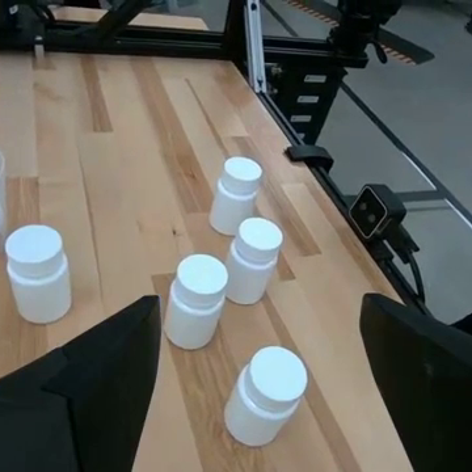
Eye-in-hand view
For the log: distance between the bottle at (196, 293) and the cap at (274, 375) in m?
roughly 0.074m
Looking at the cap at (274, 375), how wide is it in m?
roughly 0.036m
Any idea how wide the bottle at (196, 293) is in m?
roughly 0.037m
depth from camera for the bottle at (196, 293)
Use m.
roughly 0.285m
